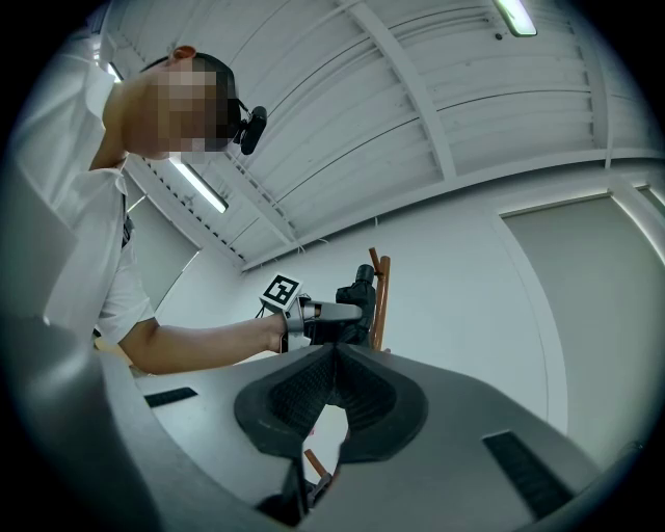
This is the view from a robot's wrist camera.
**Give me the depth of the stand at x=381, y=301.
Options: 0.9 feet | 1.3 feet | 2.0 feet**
1.3 feet

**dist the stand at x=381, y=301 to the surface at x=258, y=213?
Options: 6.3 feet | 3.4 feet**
6.3 feet

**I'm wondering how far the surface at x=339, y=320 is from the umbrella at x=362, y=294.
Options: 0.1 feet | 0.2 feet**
0.2 feet

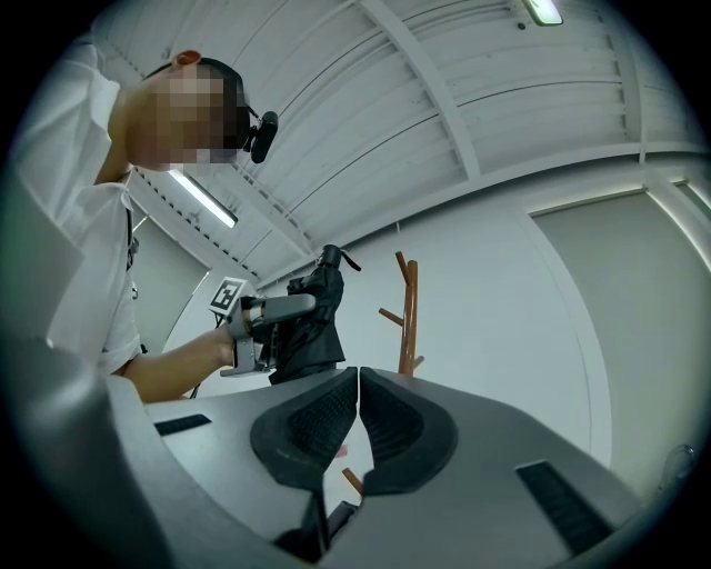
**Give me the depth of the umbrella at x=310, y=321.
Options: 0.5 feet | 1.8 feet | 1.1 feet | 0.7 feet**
0.7 feet

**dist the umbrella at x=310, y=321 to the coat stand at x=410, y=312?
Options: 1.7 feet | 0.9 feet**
0.9 feet

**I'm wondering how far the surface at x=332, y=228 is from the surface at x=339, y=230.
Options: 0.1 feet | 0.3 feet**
0.3 feet

